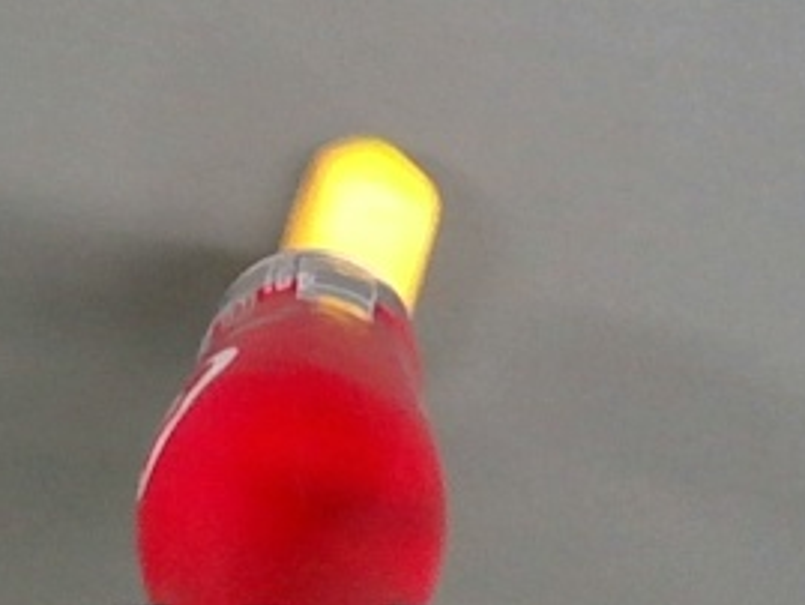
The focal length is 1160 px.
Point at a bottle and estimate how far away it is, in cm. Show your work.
Position in the image: (291, 516)
Edge pixels: (137, 538), (442, 547)
Span in pixels = sqrt((442 - 137)^2 + (547 - 538)^2) = 305 px
Real span: about 4.5 cm
Distance = focal length * real span / span in pixels = 1160 * 4.5 / 305 = 17.1 cm
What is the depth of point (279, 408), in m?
0.175
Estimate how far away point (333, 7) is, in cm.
38.9
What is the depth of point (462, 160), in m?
0.401
